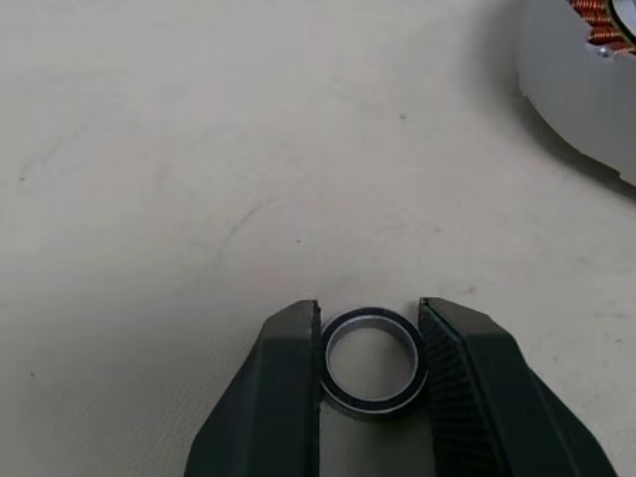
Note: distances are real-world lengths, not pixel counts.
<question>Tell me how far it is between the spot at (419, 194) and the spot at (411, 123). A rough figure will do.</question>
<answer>approximately 0.02 metres</answer>
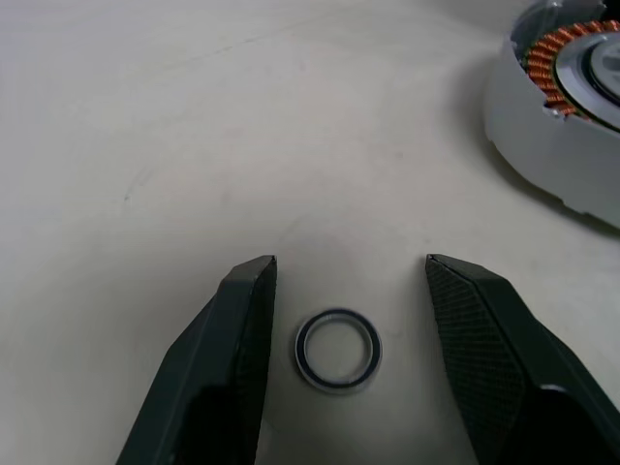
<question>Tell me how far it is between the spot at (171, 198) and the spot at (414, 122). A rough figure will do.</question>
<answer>approximately 0.08 metres</answer>
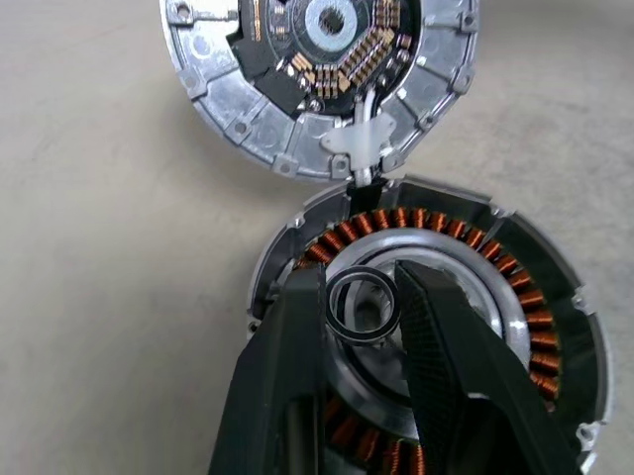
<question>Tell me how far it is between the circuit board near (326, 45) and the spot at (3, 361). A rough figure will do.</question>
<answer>approximately 0.13 metres</answer>
